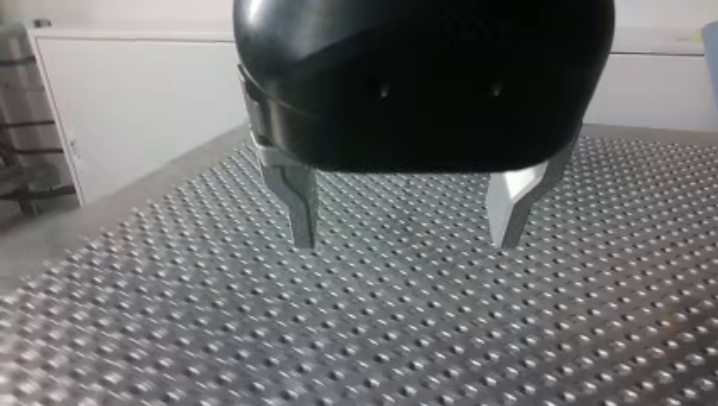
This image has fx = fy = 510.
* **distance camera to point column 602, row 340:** 30.7cm.
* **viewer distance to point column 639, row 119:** 109.4cm.
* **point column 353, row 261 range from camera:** 39.3cm.
